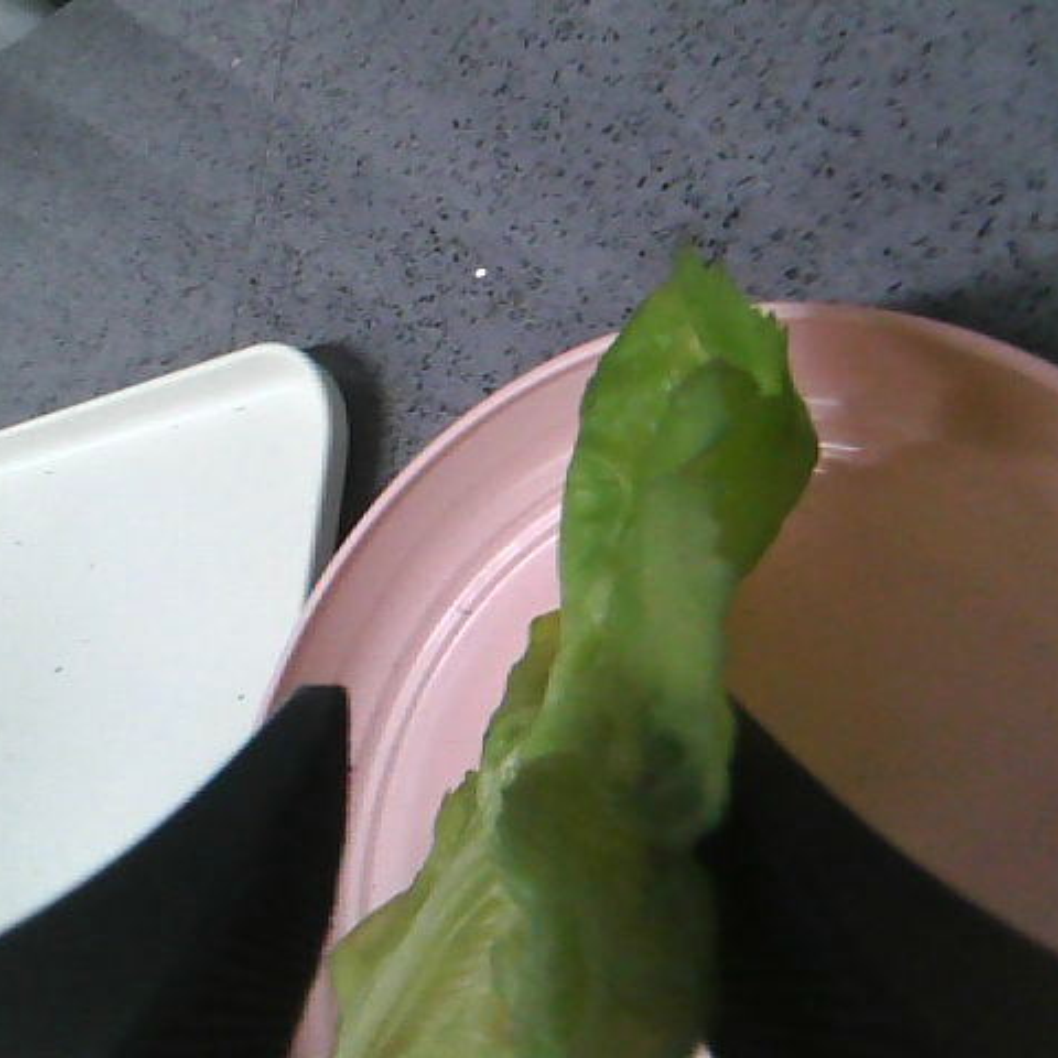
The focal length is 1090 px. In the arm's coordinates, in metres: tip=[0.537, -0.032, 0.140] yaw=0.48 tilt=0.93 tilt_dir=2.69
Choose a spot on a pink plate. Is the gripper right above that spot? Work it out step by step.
Pink plate: pixel (977, 627)
Going straight down, the gripper lands at: (512, 767)
Offset right in the image ~ 0.030 m
Offset up in the image ~ 0.026 m
Image right, in the arm's axes = (cos(yaw), sin(yaw)) = (cos(0.48), sin(0.48)) = (0.887, 0.462)
Image up, in the arm's axes = (-sin(yaw), cos(yaw)) = (-0.462, 0.887)
Move = offset right * image right + offset up * image up = 0.030 * (0.887, 0.462) + 0.026 * (-0.462, 0.887) = (0.015, 0.037) m
Target = tip + move = (0.537, -0.032) + (0.015, 0.037) = (0.552, 0.005) m
Distance to move = sqrt(0.015**2 + 0.037**2) = 0.040 m
Lined up (within 0.02 m)? 0.040 >= 0.02, so no
